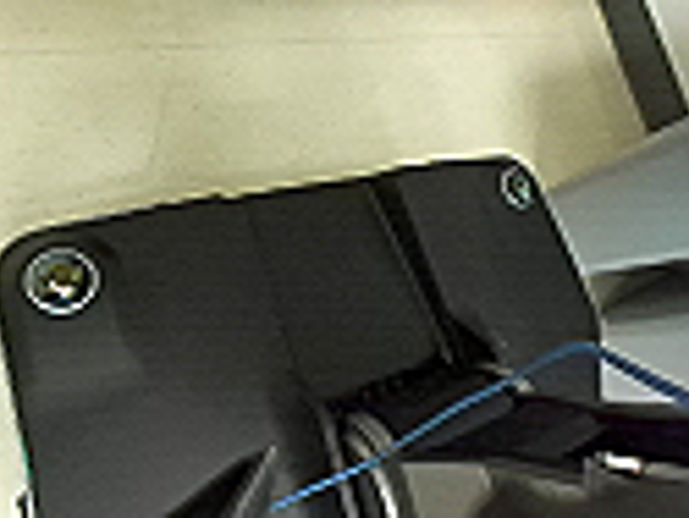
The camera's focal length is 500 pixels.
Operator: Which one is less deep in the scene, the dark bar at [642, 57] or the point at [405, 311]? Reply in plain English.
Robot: That would be the point at [405, 311].
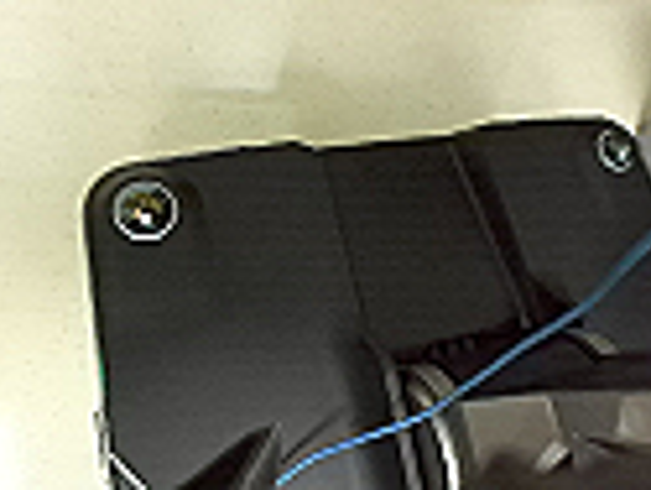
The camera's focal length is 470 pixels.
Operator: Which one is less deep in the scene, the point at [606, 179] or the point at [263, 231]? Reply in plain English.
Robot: That would be the point at [263, 231].
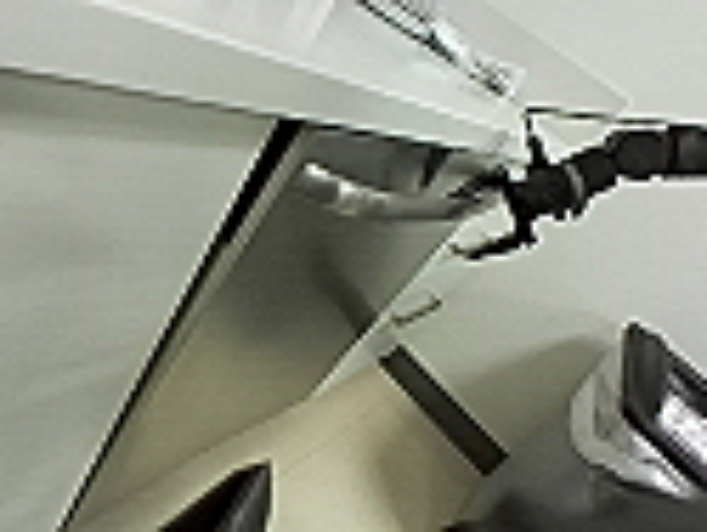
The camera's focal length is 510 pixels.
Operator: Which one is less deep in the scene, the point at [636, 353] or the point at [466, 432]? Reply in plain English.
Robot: That would be the point at [636, 353].
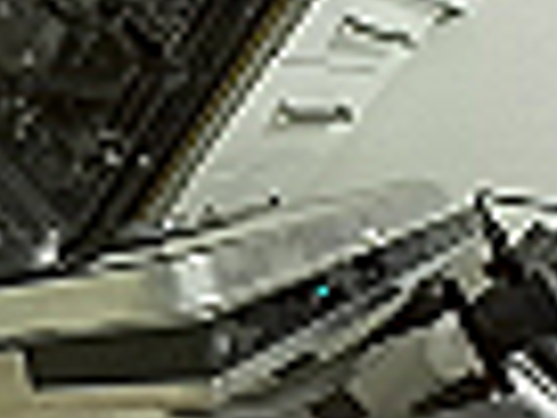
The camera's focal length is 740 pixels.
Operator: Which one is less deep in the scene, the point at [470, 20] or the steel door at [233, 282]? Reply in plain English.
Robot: That would be the steel door at [233, 282].
